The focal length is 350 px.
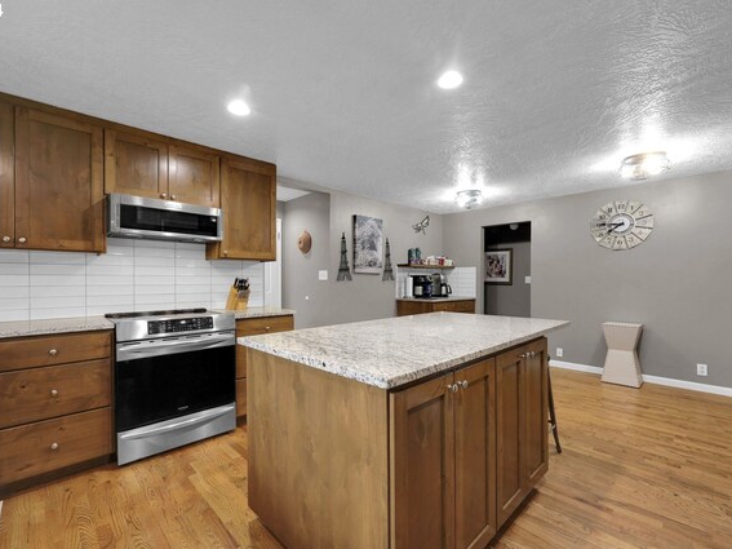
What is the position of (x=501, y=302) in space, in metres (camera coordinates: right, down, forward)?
(2.40, 0.50, 6.36)

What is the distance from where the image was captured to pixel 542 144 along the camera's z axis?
2.91 metres

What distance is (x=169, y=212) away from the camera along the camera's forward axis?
8.53 ft

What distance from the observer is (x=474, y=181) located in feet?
13.3

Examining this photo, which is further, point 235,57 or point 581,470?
point 581,470

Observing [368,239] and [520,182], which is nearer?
[520,182]

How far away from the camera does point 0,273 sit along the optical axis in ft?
7.39

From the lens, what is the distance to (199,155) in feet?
9.41

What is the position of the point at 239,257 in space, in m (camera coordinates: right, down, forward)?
(-1.13, -0.15, 3.13)

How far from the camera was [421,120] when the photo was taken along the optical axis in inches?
98.2

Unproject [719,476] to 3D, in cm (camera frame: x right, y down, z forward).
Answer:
(214, 122, 220)

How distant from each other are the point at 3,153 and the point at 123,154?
2.04 ft

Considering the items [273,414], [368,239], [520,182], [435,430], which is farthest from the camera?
[368,239]

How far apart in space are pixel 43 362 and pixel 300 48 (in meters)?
2.22

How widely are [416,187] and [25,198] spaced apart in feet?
11.6

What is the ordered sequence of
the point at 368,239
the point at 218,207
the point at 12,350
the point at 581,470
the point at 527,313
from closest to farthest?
the point at 12,350 → the point at 581,470 → the point at 218,207 → the point at 368,239 → the point at 527,313

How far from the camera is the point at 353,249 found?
465 centimetres

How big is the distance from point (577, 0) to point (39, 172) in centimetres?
301

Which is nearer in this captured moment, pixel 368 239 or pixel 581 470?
pixel 581 470

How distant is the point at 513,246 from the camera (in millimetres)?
6266

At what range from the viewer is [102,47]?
5.41ft

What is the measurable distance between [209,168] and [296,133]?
837mm

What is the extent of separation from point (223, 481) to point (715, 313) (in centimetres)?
477
